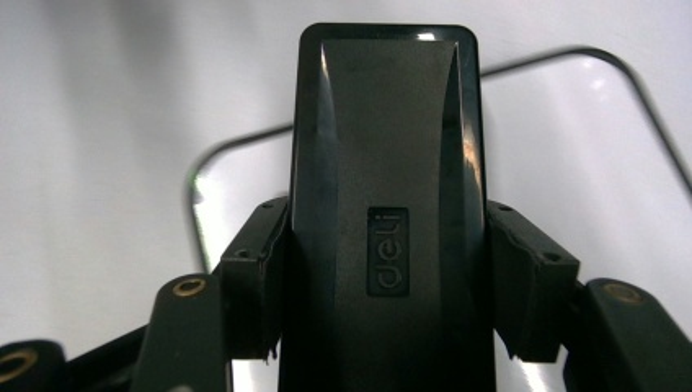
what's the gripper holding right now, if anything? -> it's holding a black block-shaped object with deli written on it.
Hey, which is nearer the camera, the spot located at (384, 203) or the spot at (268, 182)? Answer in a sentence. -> The spot located at (384, 203) is nearer the lens.
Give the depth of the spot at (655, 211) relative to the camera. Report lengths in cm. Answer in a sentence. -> The camera is 11.7 cm from the spot at (655, 211).
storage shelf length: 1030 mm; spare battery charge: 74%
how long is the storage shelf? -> the storage shelf is 1030 mm long.
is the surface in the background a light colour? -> yes, it's whitish
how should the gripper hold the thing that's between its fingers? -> keep a firm, even grip on both of its long sides so the smooth surface doesn't slip.
